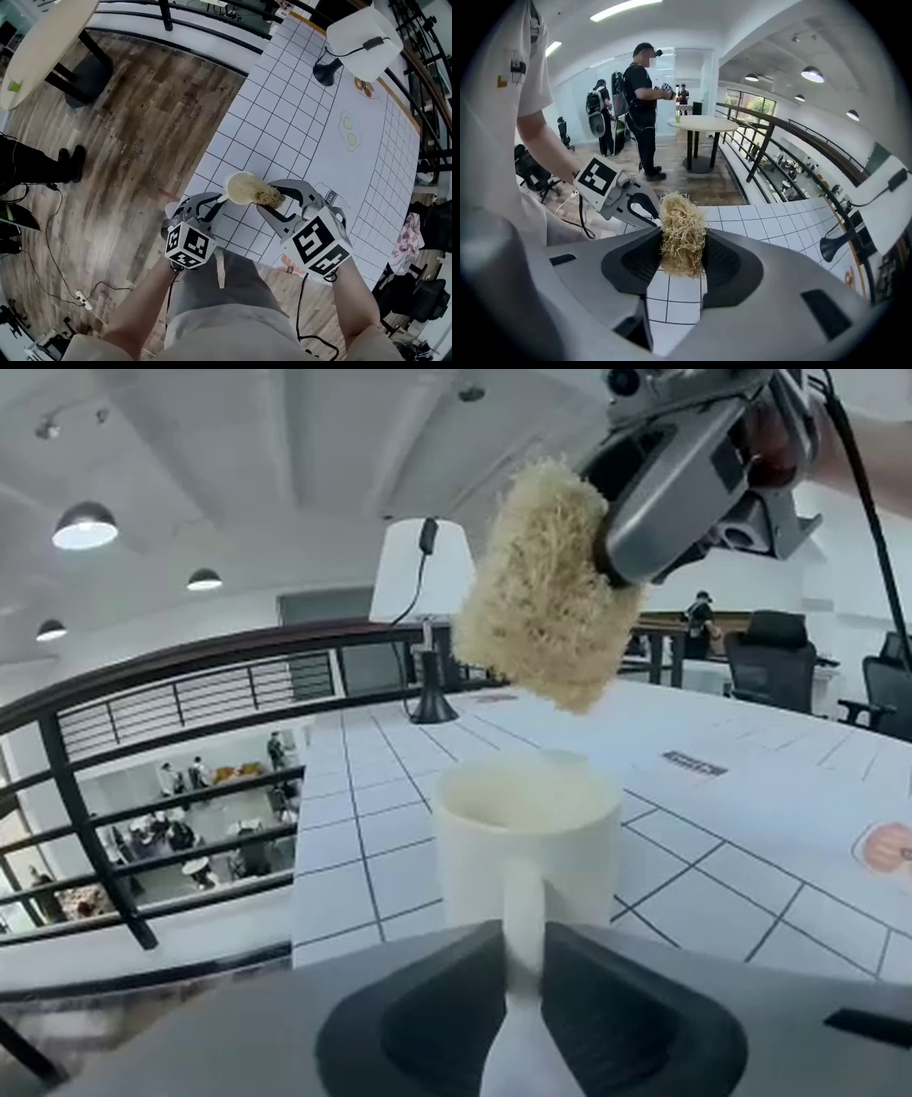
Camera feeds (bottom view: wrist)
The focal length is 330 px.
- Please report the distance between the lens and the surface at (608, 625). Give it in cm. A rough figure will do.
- It's 12 centimeters away.
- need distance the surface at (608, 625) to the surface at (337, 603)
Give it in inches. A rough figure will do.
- They're about 246 inches apart.
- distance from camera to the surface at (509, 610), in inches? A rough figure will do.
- It's about 4 inches away.
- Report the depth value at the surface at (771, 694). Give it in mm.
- It's about 1148 millimeters away.
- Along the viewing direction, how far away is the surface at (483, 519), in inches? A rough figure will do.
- That's 202 inches.
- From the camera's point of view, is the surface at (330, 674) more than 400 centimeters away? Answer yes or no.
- Yes
